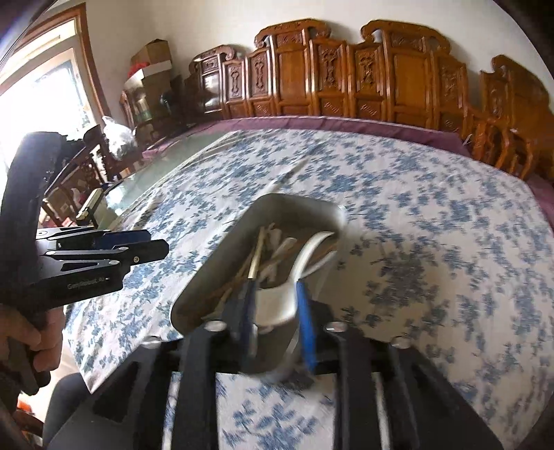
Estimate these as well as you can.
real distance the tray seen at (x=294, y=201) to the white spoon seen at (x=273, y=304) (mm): 144
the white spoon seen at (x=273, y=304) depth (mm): 190
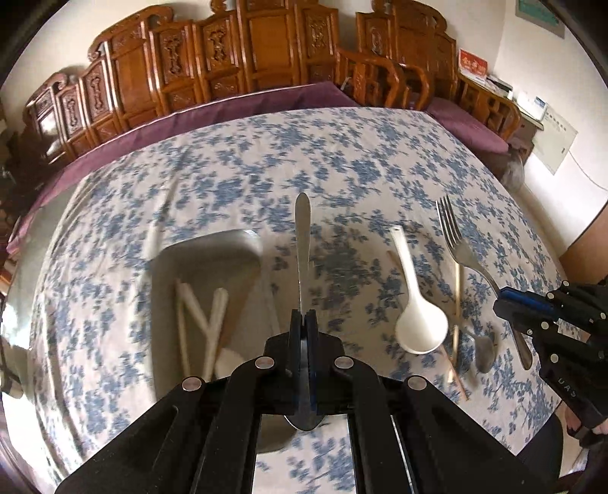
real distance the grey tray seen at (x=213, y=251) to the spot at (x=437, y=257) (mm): 284
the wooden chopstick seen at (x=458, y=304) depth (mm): 238
